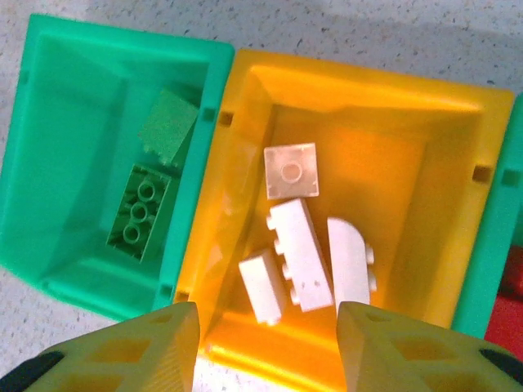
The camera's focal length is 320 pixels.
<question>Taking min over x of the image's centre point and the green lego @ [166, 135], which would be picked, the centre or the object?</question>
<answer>The object.</answer>
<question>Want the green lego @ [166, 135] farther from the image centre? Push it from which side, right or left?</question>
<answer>Right.</answer>
